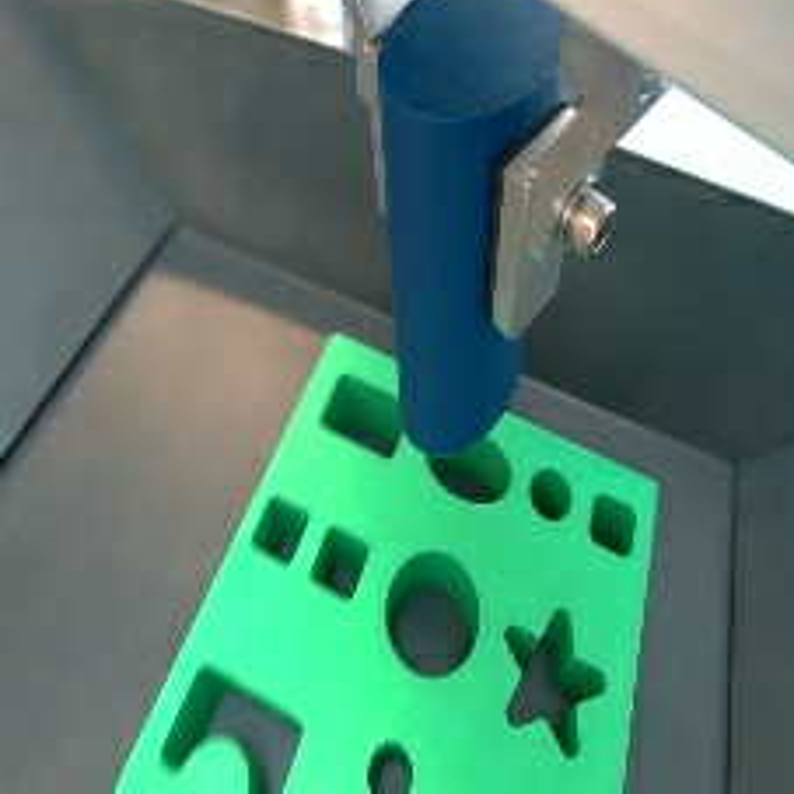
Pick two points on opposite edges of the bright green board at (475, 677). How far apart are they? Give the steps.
Physical span ~ 22.8 cm
Edges: (225, 561), (625, 747)
Span in pixels = sqrt((625 - 225)**2 + (747 - 561)**2) = 441 px
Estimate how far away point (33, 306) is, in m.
0.40
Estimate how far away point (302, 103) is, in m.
0.38
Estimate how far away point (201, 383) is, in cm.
41.9
